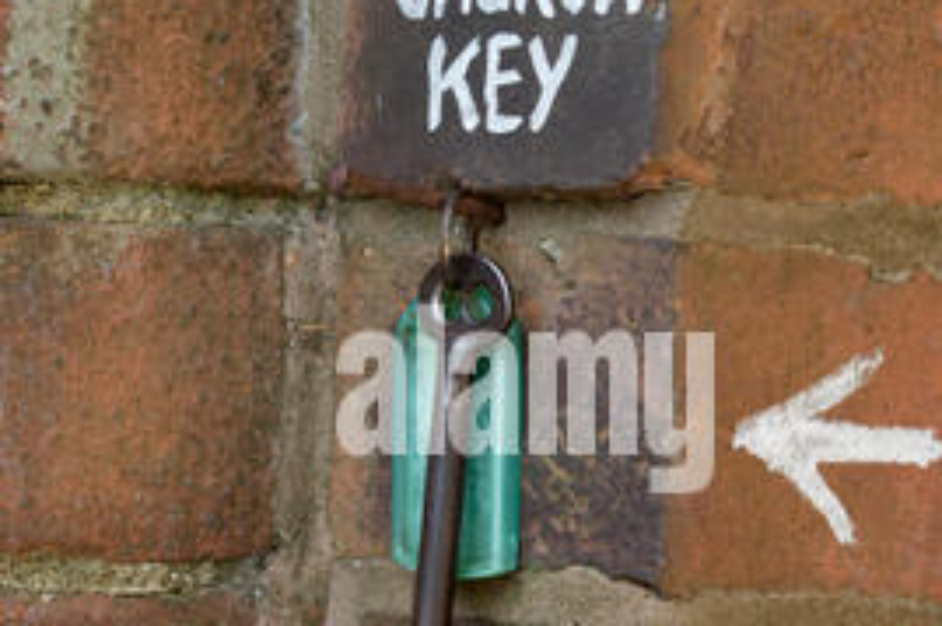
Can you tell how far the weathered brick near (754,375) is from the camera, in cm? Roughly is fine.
68
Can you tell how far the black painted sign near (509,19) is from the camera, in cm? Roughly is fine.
69
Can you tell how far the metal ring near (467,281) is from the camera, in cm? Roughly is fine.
70
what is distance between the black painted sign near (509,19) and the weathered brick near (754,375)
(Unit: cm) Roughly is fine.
8
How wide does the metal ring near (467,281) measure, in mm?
18
